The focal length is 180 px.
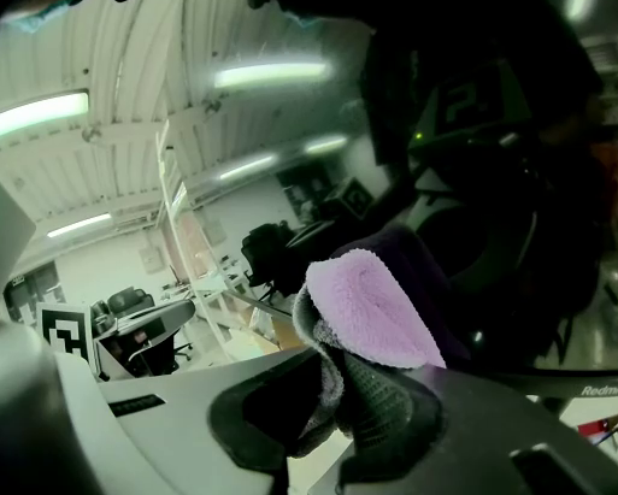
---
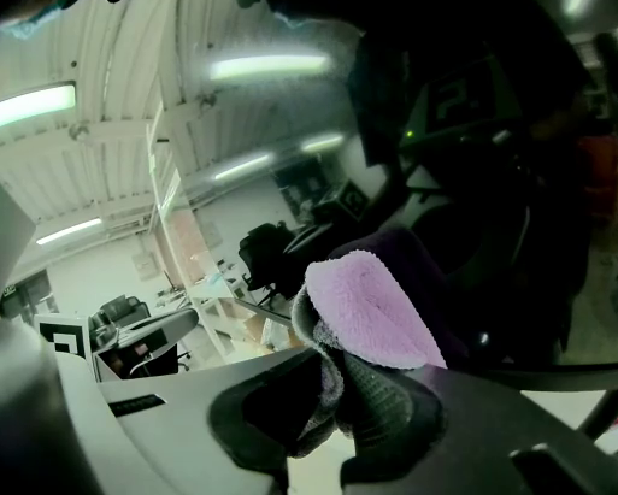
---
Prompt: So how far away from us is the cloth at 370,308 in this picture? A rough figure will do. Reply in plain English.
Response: Maybe 80 millimeters.

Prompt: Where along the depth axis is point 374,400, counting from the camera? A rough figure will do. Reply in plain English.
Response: 66 millimeters.

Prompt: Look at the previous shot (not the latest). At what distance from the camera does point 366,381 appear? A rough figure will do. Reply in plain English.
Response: Its depth is about 72 millimeters.

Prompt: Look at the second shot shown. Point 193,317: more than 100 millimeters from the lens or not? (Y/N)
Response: Y

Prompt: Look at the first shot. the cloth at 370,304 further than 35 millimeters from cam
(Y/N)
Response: Y

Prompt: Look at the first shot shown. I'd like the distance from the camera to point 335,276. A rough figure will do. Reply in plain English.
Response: 89 millimeters or so.

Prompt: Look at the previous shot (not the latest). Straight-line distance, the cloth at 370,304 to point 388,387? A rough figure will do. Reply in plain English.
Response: It's about 39 millimeters.

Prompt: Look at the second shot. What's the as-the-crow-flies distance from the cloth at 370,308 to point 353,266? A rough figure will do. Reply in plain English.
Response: Looks like 23 millimeters.

